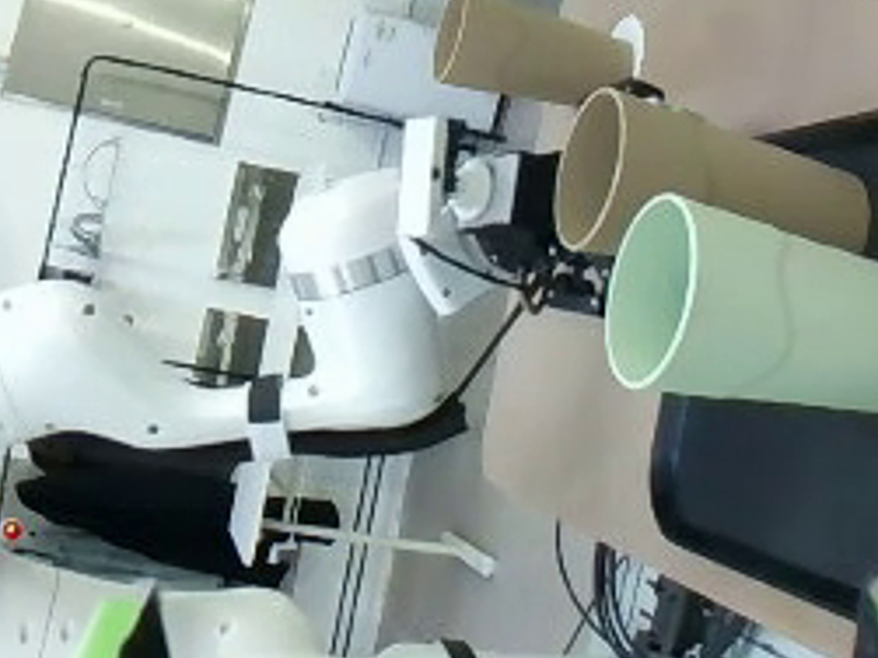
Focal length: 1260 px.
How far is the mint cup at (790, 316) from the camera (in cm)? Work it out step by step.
Actual size ~ 7.0 cm
Endpoints: (780, 400), (800, 240)
Size in pixels = sqrt((800 - 780)**2 + (400 - 240)**2) = 161 px
Depth = focal length * actual size / size in pixels = 1260 * 7.0 / 161 = 54.8 cm
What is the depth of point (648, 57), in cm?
102.0
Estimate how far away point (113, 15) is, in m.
4.346
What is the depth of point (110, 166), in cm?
429.0
